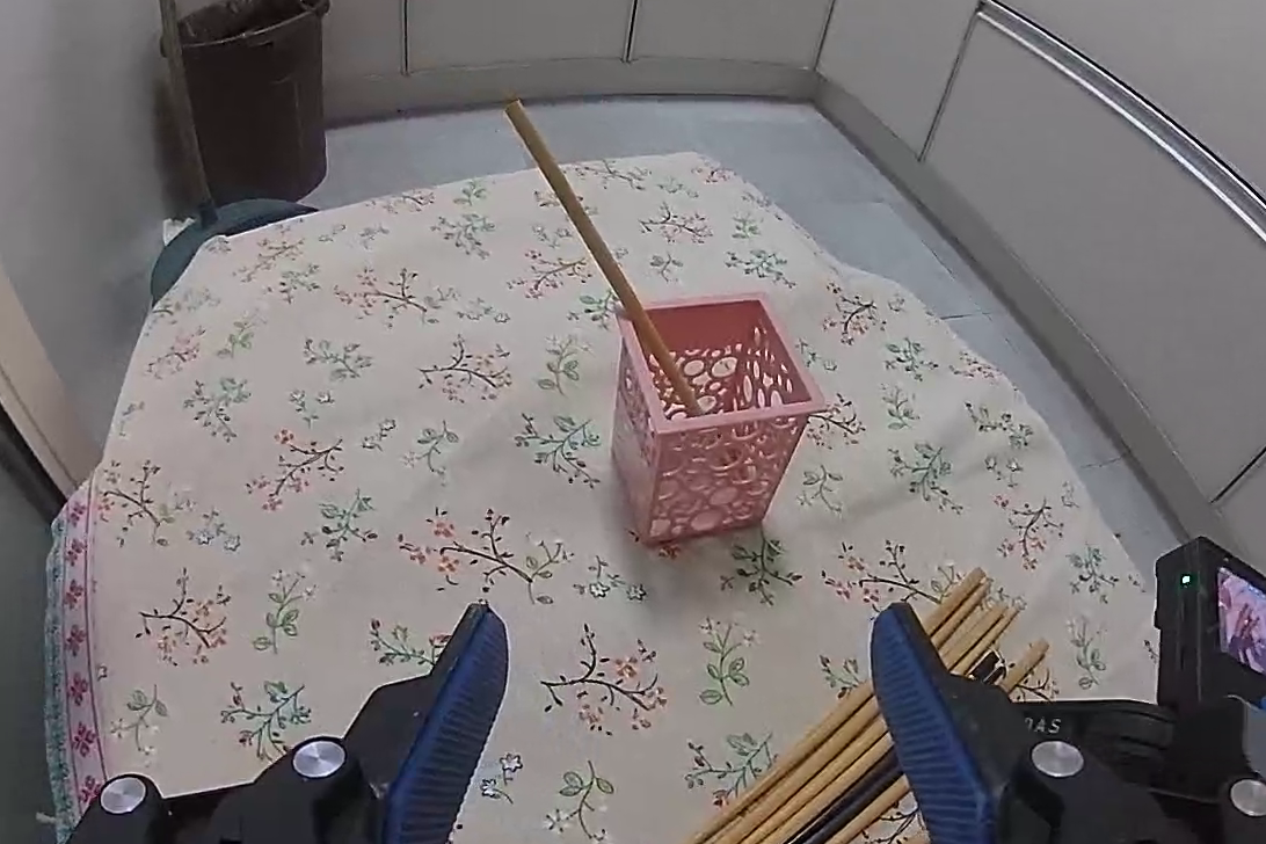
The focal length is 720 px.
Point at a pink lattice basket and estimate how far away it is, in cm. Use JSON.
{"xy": [697, 475], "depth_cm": 32.5}
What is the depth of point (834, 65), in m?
1.272
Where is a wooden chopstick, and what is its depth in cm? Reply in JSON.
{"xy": [517, 115], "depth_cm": 26.7}
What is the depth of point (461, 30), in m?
1.023
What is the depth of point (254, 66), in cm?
70.7
